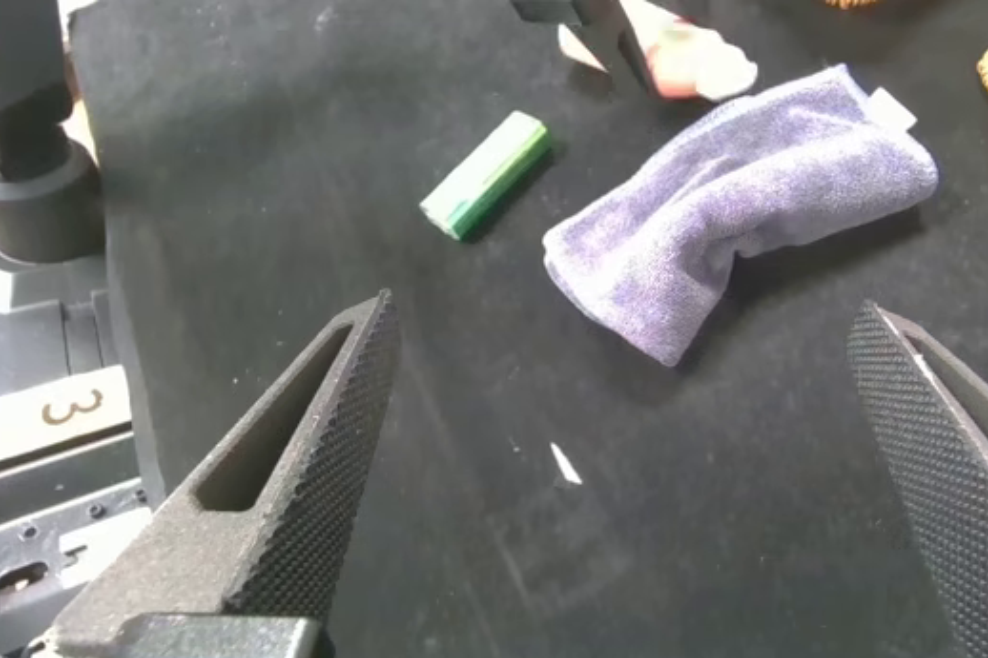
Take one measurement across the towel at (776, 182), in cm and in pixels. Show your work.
Actual size ≈ 16.5 cm
Edges: (582, 311), (881, 113)
Size in pixels = √((881 - 582)² + (311 - 113)²) = 359 px
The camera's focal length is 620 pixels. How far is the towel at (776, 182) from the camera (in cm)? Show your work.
Distance = focal length · actual size / size in pixels = 620 · 16.5 / 359 = 28.5 cm
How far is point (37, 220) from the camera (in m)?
0.45
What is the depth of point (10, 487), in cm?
38.9
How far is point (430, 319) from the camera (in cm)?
33.2
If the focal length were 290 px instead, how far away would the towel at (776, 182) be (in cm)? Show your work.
Distance = focal length · actual size / size in pixels = 290 · 16.5 / 359 = 13.3 cm
